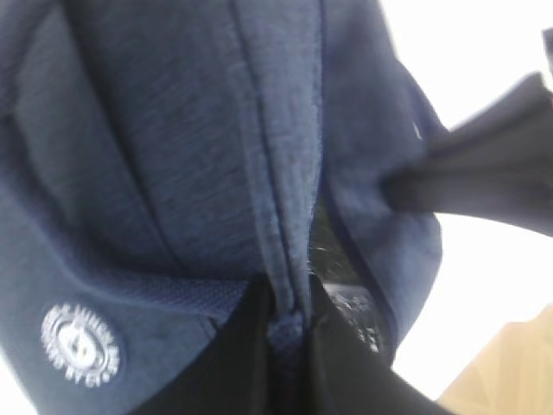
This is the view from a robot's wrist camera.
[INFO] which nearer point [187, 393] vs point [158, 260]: Point [187, 393].
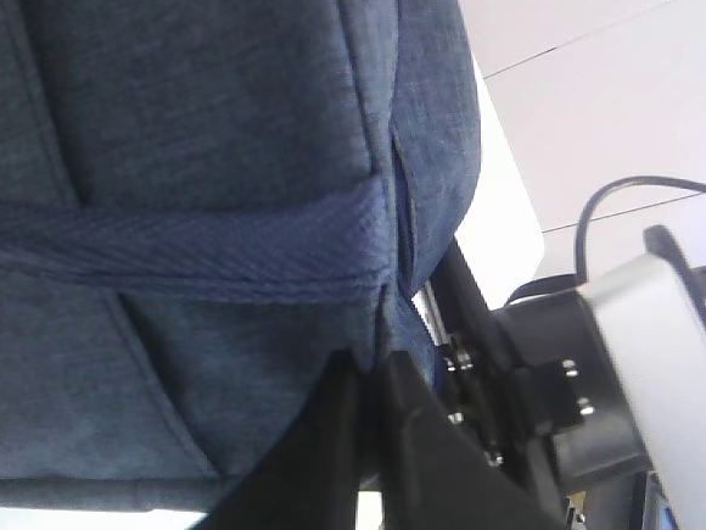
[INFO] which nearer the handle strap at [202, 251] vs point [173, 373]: The handle strap at [202, 251].
